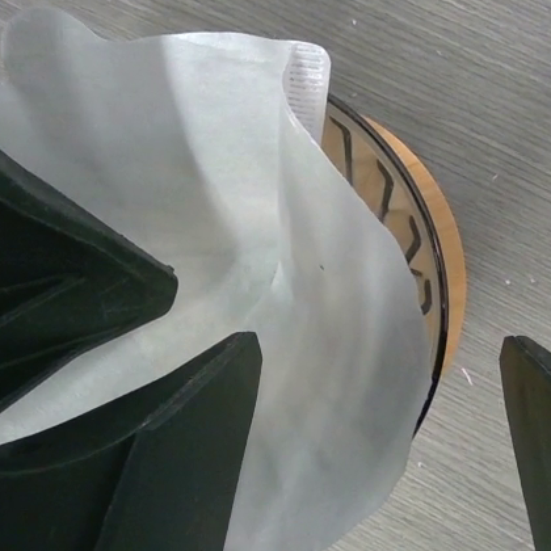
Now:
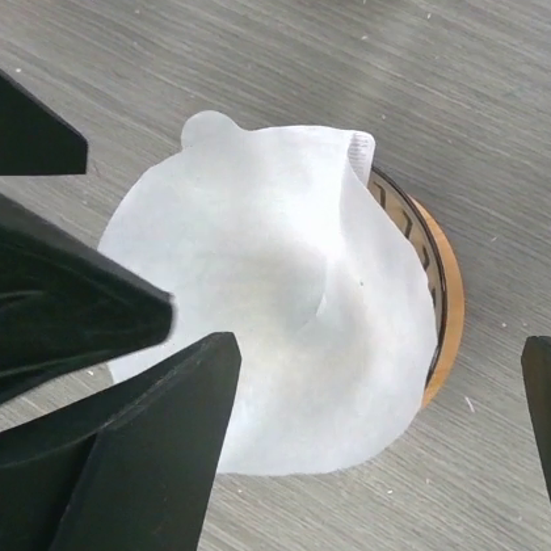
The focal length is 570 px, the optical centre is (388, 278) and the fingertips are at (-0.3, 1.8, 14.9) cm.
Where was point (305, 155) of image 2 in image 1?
[218, 80]
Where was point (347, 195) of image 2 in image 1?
[288, 145]
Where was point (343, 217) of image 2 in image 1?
[287, 179]
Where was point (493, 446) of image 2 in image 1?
[495, 424]
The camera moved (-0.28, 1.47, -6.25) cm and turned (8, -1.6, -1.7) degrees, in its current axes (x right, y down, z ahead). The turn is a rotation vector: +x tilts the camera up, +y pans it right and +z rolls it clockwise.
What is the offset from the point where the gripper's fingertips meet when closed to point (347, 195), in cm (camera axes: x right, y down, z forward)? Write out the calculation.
In image 1: (288, 145)
Lens distortion: small
With the camera's turn undone = (288, 145) rotated by (-8, 1.6, 1.7) degrees = (309, 225)
Parallax in x = 309 − 347 = -38 px
Pixels from centre = 309 − 388 = -79 px
Depth = (focal length × move right − pixels from centre × move ahead) ÷ parallax = (570 × (-0.28) − (-79) × (-6.25)) ÷ (-38) = (-159.6 − 493.75) ÷ (-38) = -653.35 ÷ (-38) = 17.2 cm
Right of the camera = (x − centre x) × depth ÷ focal length = (347 − 388) × 17.2 ÷ 570 = -1.2 cm
Down from the camera = (y − centre y) × depth ÷ focal length = (195 − 278) × 17.2 ÷ 570 = -2.5 cm
Offset = (right, down, depth) − fingertips = (-1.2, -2.5, 17.2) − (-0.3, 1.8, 14.9) = (-0.9, -4.3, 2.3) cm
Would closing now pinch that exact spot? no
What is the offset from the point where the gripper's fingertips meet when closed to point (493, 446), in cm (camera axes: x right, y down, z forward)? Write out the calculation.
In image 1: (495, 424)
Lens distortion: small
With the camera's turn undone = (495, 424) rotated by (-8, 1.6, 1.7) degrees = (511, 517)
Parallax in y = 517 − 446 = 71 px
Pixels from centre = 517 − 278 = 239 px
Depth = (focal length × move down − pixels from centre × move ahead) ÷ parallax = (570 × 1.47 − 239 × (-6.25)) ÷ 71 = (837.9 − (-1493.75)) ÷ 71 = 2331.65 ÷ 71 = 32.8 cm
Right of the camera = (x − centre x) × depth ÷ focal length = (493 − 388) × 32.8 ÷ 570 = 6.0 cm
Down from the camera = (y − centre y) × depth ÷ focal length = (446 − 278) × 32.8 ÷ 570 = 9.7 cm
Offset = (right, down, depth) − fingertips = (6.0, 9.7, 32.8) − (-0.3, 1.8, 14.9) = (6.3, 7.9, 17.9) cm
Would closing now pinch that exact spot? no
